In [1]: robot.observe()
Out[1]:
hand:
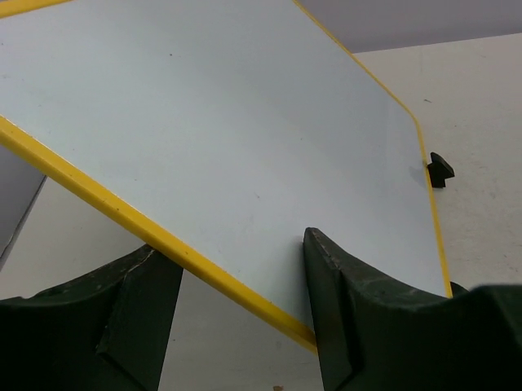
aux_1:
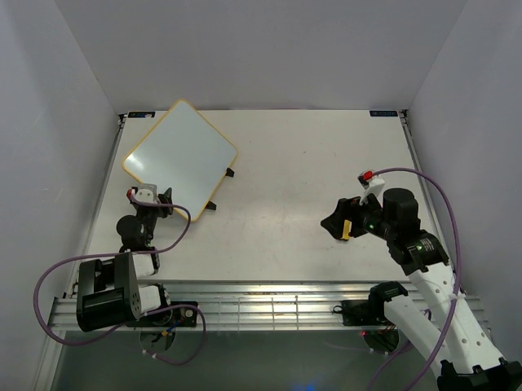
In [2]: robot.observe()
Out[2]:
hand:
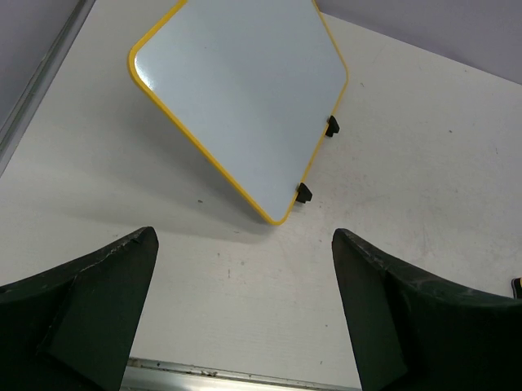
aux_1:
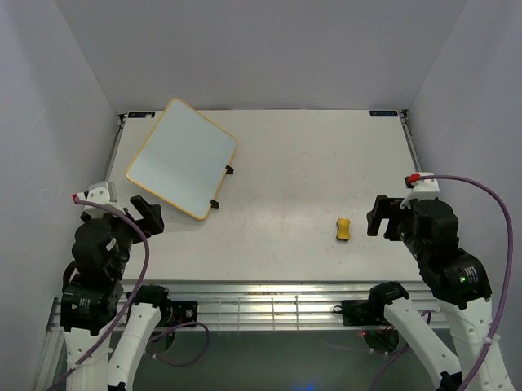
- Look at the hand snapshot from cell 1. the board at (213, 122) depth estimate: 14.5 centimetres
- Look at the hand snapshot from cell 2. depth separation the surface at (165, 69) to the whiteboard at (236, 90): 7.6 centimetres
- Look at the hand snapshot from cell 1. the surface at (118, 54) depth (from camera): 13.1 centimetres
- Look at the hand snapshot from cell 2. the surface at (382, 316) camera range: 9.1 centimetres
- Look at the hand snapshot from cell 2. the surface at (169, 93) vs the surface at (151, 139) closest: The surface at (169, 93)
